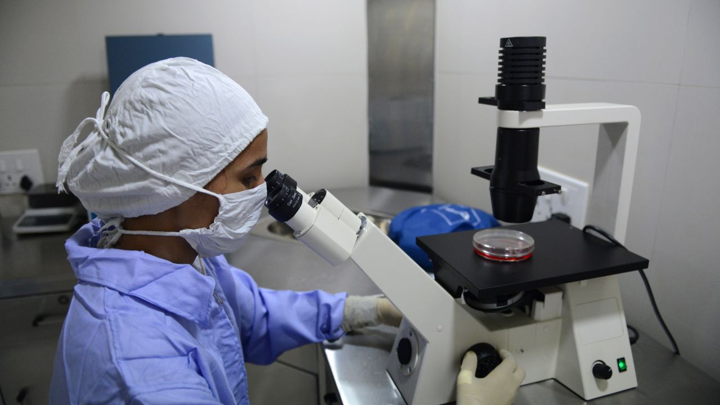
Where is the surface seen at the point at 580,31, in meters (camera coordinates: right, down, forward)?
(0.55, -0.43, 1.21)

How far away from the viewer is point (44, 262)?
160 cm

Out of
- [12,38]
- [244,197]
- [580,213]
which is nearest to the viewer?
[244,197]

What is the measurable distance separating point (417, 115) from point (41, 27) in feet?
4.94

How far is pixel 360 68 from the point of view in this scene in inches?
84.0

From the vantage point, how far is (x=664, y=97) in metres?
1.01

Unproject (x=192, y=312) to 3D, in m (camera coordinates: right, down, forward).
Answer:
(-0.29, 0.19, 0.82)

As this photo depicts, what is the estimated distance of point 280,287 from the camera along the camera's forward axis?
4.58ft

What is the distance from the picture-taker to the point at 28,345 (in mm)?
1519

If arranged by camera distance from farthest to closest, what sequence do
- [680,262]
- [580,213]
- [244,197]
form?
[580,213], [680,262], [244,197]

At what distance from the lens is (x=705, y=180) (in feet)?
3.10

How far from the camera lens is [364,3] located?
208 centimetres

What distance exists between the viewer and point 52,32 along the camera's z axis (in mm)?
1796

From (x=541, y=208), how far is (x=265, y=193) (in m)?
0.82

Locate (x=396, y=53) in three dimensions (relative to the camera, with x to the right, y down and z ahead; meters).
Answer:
(0.16, -0.65, 2.09)

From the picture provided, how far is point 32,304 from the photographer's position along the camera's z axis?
1.48 metres

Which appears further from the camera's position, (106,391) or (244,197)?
(244,197)

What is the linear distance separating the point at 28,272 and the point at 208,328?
98cm

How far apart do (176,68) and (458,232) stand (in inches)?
25.9

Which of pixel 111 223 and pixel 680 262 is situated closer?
pixel 111 223

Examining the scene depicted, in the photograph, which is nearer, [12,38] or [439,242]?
[439,242]

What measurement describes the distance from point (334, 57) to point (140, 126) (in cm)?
145

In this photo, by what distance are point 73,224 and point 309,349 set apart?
1.12 metres
